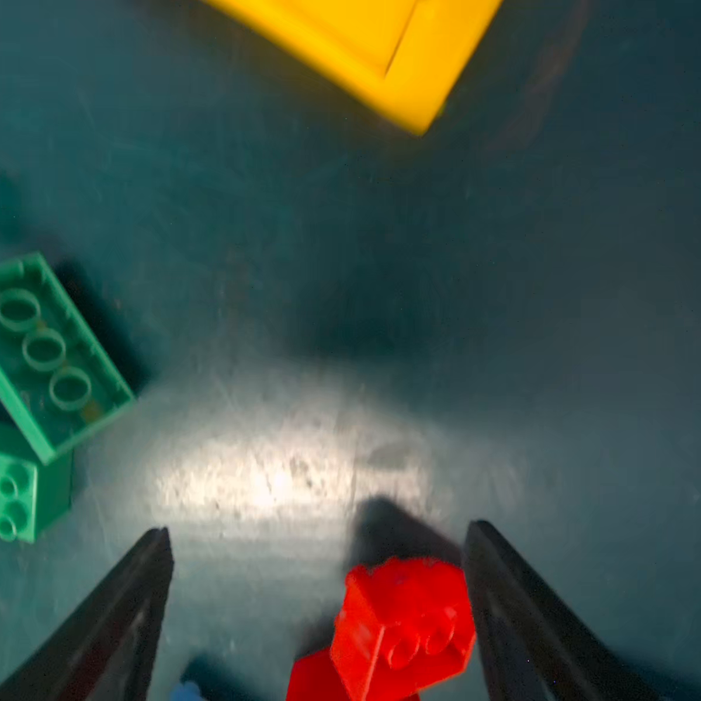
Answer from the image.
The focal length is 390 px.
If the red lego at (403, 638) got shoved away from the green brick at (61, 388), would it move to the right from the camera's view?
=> yes
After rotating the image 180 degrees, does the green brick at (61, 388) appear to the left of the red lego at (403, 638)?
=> no
